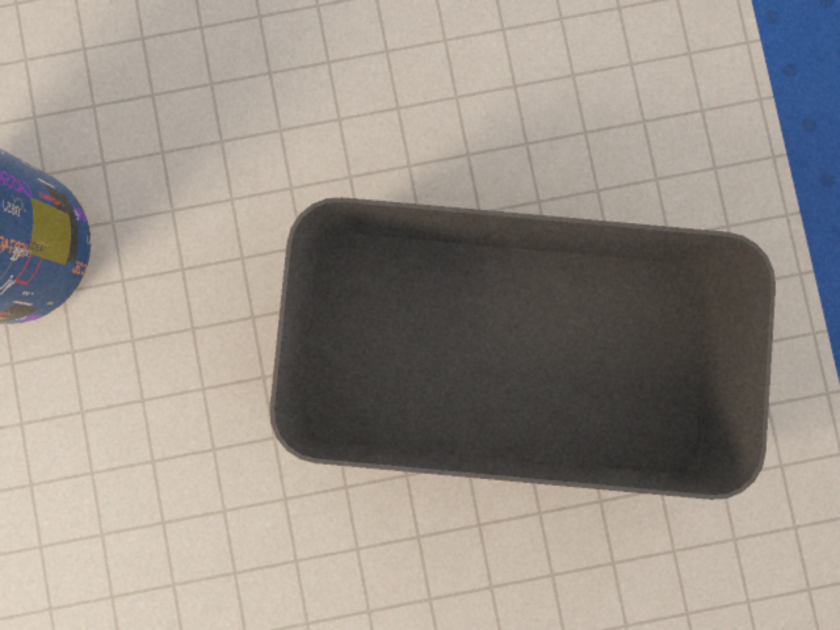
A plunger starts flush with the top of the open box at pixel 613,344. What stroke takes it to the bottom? 2.8 inches
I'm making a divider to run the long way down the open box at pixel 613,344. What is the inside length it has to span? 7.2 inches
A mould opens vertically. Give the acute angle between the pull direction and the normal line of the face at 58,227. 90 degrees
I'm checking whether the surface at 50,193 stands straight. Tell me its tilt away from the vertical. 0 degrees
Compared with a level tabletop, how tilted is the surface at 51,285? 90 degrees
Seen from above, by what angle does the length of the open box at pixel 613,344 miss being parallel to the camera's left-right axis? 5 degrees
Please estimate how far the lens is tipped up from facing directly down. 4 degrees
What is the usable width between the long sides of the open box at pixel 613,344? 3.8 inches
